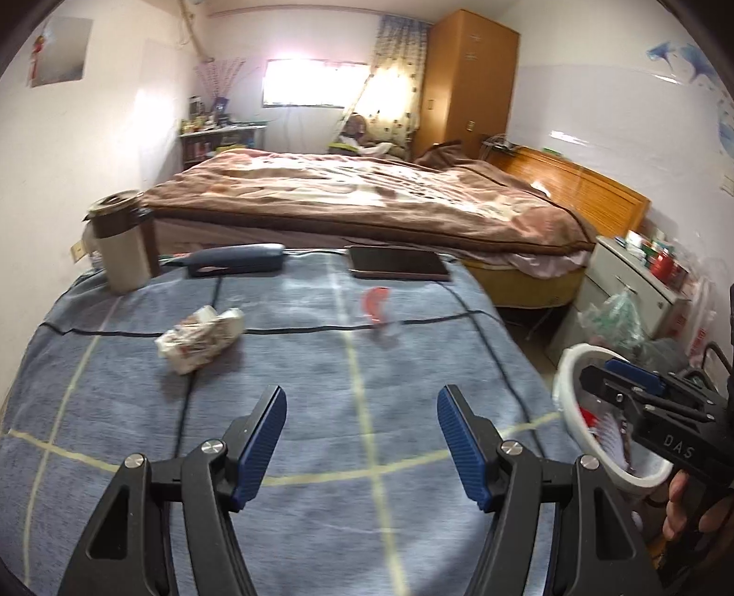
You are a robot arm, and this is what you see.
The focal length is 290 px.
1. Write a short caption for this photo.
Gripper view of a cluttered bedroom
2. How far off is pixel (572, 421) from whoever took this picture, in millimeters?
231 millimeters
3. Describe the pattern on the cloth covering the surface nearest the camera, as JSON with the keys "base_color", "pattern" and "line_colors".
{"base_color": "blue-grey", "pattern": "large checks formed by crossing lines", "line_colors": ["black", "pale yellow"]}
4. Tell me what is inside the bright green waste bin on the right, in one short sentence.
The bin on the right is white, not bright green, and it has some rubbish in it, including something red.
